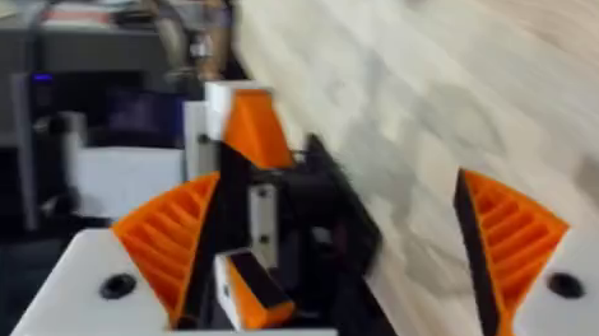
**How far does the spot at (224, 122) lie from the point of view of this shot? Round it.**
12 inches

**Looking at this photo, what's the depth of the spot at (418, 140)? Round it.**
16 inches

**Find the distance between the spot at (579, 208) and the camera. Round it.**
10 inches

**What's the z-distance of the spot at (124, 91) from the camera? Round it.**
48 inches

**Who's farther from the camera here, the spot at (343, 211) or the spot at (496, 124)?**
the spot at (343, 211)

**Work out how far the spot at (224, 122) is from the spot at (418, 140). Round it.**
7 inches

